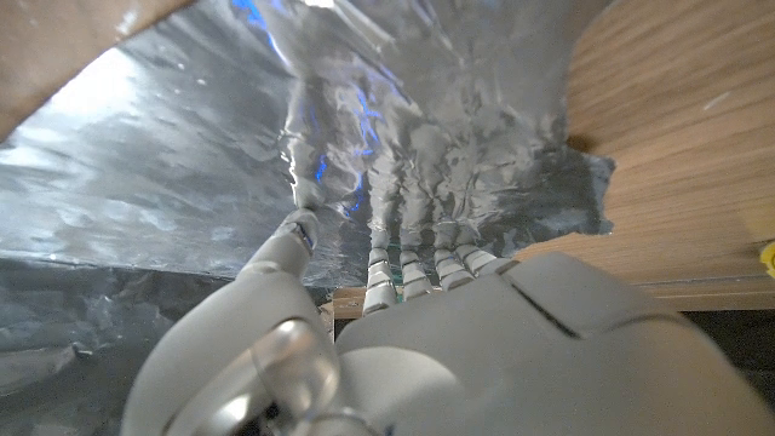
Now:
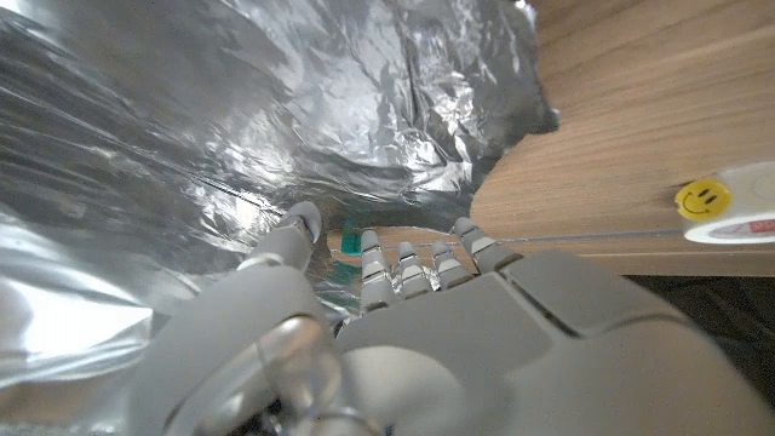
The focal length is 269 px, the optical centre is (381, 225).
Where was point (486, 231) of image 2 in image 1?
hidden
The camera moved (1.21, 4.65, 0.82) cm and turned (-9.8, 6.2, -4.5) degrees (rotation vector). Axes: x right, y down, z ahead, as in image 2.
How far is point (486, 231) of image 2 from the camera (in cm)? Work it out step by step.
Match in image 1: hidden, so can't triangulate
Depth by eye ≈ 33.6 cm
